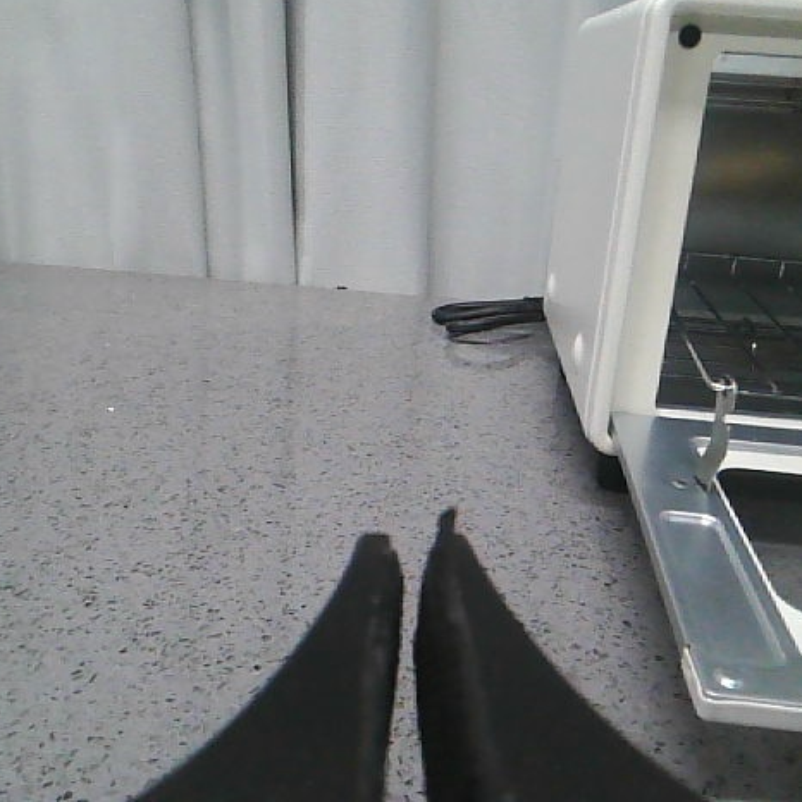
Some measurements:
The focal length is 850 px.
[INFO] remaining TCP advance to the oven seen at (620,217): 0.215 metres
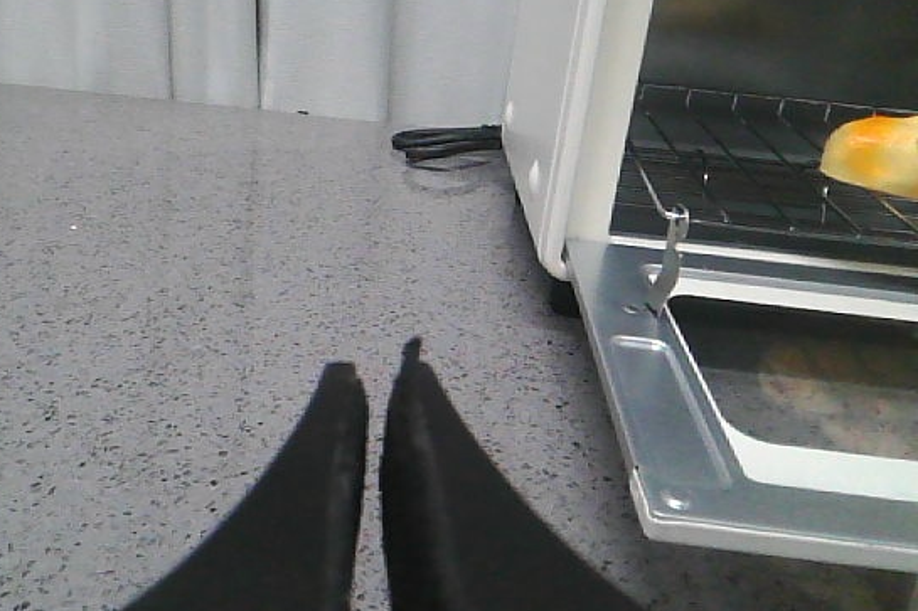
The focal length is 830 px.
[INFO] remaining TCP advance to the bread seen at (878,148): 0.202 metres
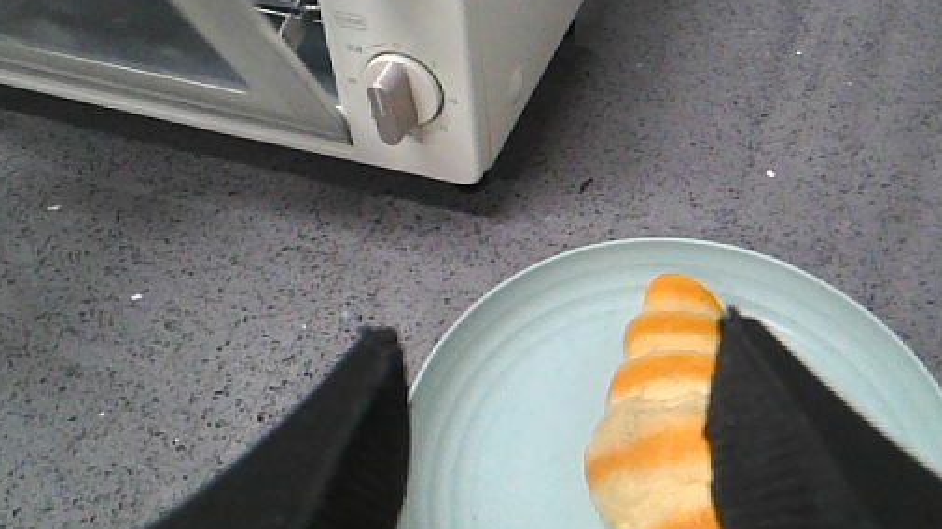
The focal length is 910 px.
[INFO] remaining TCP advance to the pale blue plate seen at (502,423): 0.188 metres
